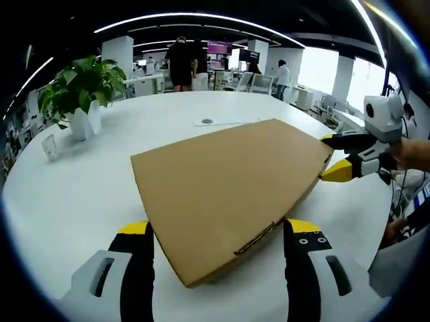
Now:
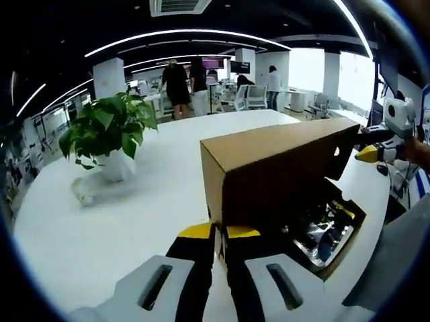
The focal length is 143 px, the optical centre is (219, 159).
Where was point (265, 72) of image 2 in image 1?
[275, 66]
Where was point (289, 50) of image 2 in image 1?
[303, 48]
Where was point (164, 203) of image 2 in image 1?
[103, 160]
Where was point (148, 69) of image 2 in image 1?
[158, 50]
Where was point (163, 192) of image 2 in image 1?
[108, 150]
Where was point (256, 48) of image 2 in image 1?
[270, 41]
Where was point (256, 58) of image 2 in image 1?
[269, 51]
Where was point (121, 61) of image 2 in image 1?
[132, 39]
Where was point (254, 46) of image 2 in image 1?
[268, 39]
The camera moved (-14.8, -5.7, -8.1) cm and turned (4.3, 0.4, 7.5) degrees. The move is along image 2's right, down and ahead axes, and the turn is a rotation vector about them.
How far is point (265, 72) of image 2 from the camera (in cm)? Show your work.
Match in image 1: (275, 66)
Lens distortion: too large to triangulate
Depth by eye ≈ 553.2 cm
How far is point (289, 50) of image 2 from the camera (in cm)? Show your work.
Match in image 1: (303, 48)
Lens distortion: too large to triangulate
Depth by eye ≈ 407.5 cm
